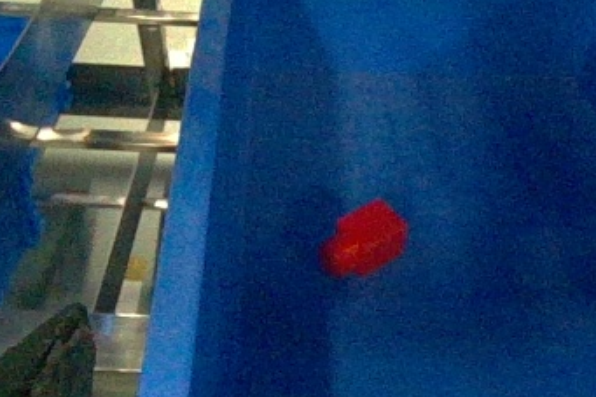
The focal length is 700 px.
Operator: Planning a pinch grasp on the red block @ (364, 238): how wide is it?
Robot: It's about 1.7 inches across.
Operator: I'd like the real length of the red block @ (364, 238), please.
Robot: Around 2.5 inches, longest side.
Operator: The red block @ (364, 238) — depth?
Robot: The camera is 18.3 inches from the red block @ (364, 238).
